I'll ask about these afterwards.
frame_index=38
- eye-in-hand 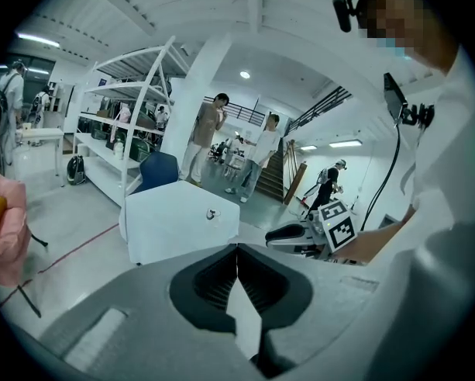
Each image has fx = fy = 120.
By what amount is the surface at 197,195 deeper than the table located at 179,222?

It's 15.1 in farther away.

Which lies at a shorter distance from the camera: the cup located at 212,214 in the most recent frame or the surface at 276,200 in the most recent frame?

That would be the cup located at 212,214 in the most recent frame.

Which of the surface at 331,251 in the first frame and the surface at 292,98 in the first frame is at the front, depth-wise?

The surface at 331,251 in the first frame is closer to the camera.

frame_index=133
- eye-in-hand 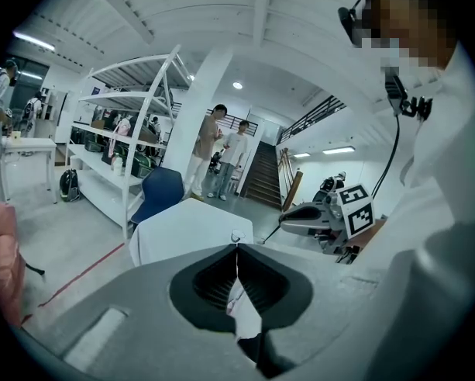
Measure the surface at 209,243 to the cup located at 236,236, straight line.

Straight line: 6.3 in.

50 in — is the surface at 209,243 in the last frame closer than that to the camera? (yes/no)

yes

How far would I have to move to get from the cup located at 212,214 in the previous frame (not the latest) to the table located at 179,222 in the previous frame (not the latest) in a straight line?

I get 7.4 in.

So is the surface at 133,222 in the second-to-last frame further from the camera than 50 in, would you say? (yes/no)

no

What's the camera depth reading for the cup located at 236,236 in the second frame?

23.8 in or so.

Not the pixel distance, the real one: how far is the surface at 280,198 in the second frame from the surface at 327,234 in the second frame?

157.1 in or so.

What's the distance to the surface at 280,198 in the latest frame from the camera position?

Estimated at 155.9 in.

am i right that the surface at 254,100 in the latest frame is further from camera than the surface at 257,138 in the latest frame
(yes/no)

yes

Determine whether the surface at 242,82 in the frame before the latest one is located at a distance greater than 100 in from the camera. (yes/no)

yes

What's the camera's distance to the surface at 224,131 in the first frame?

About 244.2 in from the camera.

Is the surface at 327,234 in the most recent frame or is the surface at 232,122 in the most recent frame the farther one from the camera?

The surface at 232,122 in the most recent frame is the farther one.

